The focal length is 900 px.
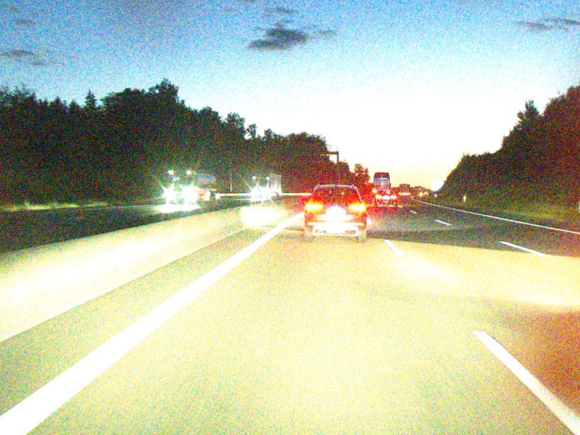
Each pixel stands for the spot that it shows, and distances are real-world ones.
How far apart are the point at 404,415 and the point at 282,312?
504 cm

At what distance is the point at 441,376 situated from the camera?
755cm

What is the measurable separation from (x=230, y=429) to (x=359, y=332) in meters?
4.08

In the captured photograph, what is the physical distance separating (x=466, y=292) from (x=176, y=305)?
15.0ft

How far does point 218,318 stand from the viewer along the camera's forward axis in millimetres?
10790

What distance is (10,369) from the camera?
7.69 m

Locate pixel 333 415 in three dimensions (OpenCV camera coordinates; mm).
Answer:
(299, 1288, 6209)

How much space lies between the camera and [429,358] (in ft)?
27.2

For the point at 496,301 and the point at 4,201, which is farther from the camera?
the point at 4,201

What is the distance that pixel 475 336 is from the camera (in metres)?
9.48

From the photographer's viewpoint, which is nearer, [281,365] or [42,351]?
[281,365]

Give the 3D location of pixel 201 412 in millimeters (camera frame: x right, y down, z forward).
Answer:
(-609, 1280, 6300)

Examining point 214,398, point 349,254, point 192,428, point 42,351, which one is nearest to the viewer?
point 192,428

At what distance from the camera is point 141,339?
9207 millimetres

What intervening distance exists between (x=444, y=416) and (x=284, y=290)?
7.66 m

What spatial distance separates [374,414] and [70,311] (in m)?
5.81

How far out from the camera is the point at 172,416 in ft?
20.3

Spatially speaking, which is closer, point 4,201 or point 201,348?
point 201,348

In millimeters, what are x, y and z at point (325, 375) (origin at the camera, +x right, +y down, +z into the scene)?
(299, 1255, 7579)

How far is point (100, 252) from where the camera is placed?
523 inches

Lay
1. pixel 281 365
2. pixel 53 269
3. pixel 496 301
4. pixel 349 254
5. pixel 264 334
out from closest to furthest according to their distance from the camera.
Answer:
pixel 281 365, pixel 264 334, pixel 53 269, pixel 496 301, pixel 349 254

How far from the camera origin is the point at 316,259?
64.8 ft

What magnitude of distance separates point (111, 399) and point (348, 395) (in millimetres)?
1733
